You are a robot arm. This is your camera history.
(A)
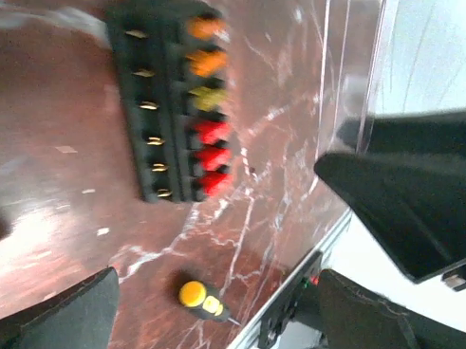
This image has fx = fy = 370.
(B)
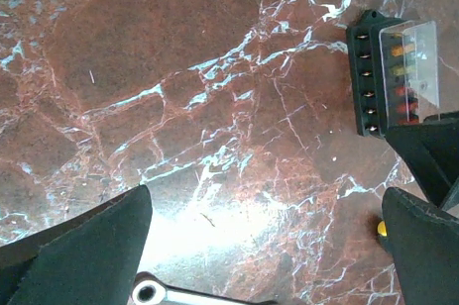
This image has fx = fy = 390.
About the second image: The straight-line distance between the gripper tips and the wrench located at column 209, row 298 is seven inches.
